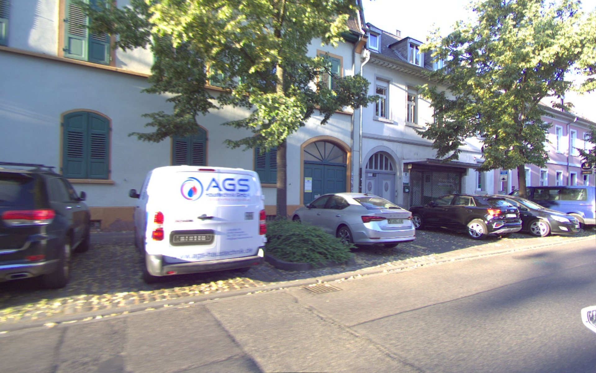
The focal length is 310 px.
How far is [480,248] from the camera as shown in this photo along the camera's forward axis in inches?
332

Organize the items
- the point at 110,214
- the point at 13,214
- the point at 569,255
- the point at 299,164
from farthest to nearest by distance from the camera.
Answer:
the point at 299,164, the point at 110,214, the point at 569,255, the point at 13,214

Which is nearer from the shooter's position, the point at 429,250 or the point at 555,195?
the point at 429,250

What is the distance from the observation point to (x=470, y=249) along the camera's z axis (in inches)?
327

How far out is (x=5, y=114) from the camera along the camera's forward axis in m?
8.77

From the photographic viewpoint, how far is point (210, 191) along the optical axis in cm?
465

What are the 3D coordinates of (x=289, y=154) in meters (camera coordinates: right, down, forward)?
(-0.47, -1.44, 13.58)

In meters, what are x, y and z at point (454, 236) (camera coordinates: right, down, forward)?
(5.28, 1.55, 10.43)

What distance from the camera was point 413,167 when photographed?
18.4 metres

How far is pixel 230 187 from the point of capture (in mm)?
4778

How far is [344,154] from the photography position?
615 inches

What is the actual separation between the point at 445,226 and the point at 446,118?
473 cm

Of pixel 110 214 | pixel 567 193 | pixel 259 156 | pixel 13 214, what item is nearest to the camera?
pixel 13 214

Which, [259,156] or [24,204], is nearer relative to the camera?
[24,204]

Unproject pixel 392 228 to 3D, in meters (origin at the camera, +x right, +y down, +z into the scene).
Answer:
(2.22, 0.91, 7.34)

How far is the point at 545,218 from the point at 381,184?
23.9 ft

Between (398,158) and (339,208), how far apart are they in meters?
10.1

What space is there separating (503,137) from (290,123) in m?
11.9

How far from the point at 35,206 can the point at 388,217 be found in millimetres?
6561

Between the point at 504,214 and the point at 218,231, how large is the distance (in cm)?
987

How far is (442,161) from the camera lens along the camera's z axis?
16.8 m

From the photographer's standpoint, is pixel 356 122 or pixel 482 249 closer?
pixel 482 249

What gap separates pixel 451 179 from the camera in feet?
66.3
